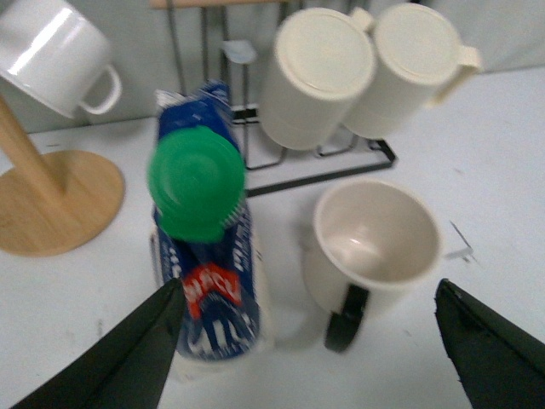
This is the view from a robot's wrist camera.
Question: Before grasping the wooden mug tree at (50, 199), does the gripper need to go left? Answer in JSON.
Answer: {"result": true}

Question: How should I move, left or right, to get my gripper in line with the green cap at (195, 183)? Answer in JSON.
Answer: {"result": "left"}

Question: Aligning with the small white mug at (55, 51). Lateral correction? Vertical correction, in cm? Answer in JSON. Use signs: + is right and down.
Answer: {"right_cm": -15.6, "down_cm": -4.8}

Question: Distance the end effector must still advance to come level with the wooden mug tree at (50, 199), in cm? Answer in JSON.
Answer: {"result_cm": 19.7}

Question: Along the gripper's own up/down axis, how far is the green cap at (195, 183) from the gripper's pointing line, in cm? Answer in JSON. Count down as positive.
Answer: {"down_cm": -2.5}

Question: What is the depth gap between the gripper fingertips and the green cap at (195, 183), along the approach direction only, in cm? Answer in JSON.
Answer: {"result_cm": 1.4}

